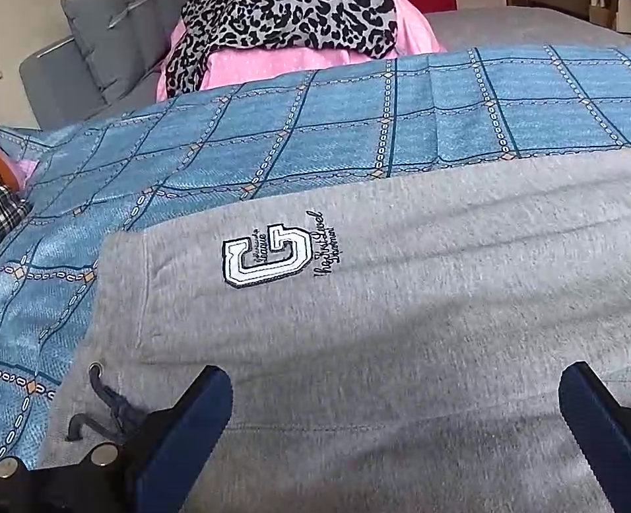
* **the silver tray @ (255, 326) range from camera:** no silver tray in this image
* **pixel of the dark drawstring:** (119, 411)
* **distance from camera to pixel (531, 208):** 10.1 inches
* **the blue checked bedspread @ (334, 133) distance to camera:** 18.4 inches
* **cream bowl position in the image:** no cream bowl in view
